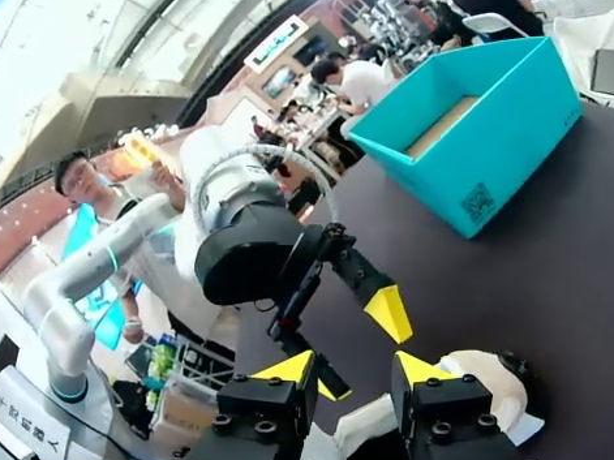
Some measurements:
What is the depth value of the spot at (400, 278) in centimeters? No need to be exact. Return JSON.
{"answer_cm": 39}
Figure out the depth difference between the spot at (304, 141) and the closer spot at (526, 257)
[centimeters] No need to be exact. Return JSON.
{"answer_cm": 225}
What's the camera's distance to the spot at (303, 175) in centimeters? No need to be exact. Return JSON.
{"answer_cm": 268}
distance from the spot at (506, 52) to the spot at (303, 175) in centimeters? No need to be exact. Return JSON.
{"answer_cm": 242}
